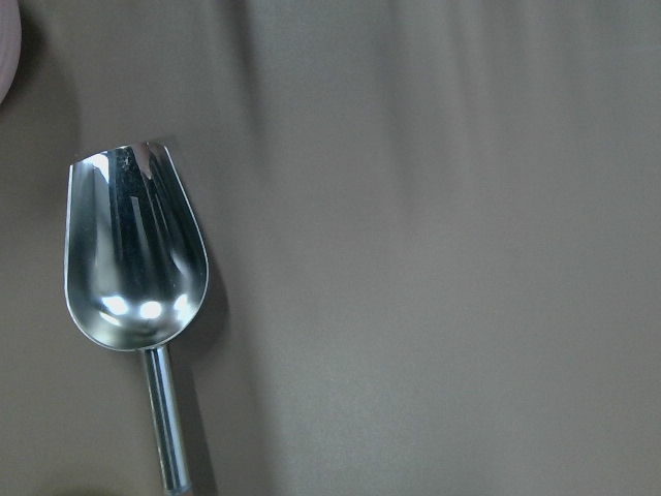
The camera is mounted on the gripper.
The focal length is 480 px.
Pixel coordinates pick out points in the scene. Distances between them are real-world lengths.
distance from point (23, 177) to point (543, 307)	40 centimetres
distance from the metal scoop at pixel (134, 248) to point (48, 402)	15 centimetres
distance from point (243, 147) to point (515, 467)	32 centimetres
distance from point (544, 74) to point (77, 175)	34 centimetres
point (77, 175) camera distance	33 centimetres
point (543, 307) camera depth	36 centimetres
